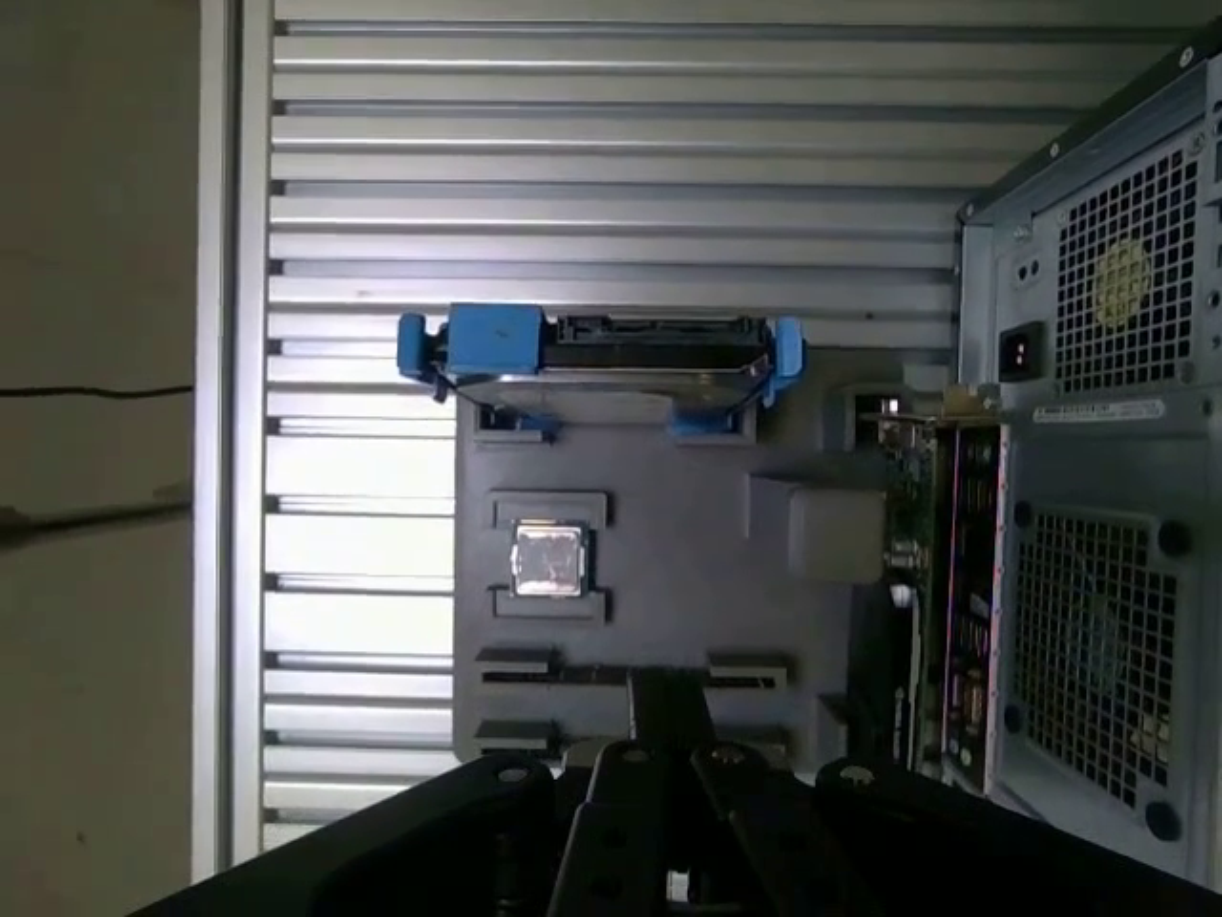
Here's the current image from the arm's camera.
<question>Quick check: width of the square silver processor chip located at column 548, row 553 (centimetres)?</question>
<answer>3.5</answer>
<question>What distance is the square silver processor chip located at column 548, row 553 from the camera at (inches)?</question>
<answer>14.0</answer>
